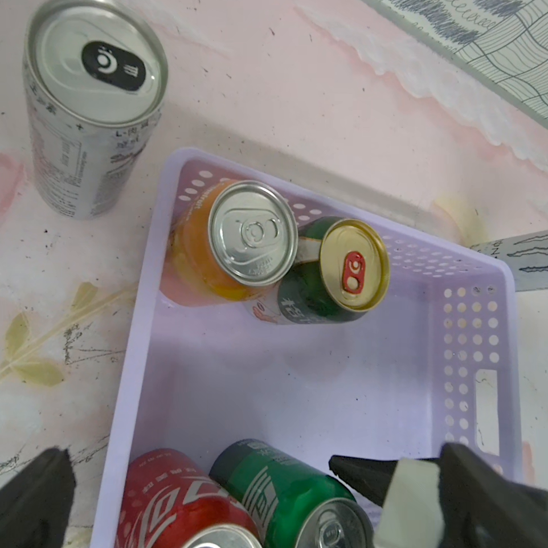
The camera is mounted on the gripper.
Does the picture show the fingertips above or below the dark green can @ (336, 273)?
The fingertips appear below the dark green can @ (336, 273) in the picture.

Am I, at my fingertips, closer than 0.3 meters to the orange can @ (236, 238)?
yep

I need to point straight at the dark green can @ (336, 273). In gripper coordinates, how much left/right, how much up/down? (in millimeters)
It's 49 millimeters to the right and 28 millimeters down.

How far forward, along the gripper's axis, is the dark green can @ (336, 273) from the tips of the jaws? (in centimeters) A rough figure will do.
14 centimeters more.

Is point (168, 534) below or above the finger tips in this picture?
In the picture, point (168, 534) is below the finger tips.

